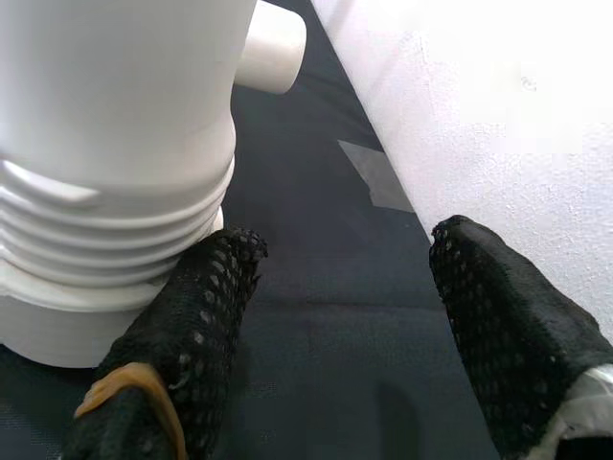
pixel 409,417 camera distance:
5.4 inches
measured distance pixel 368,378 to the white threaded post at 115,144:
4.8 inches
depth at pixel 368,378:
5.7 inches
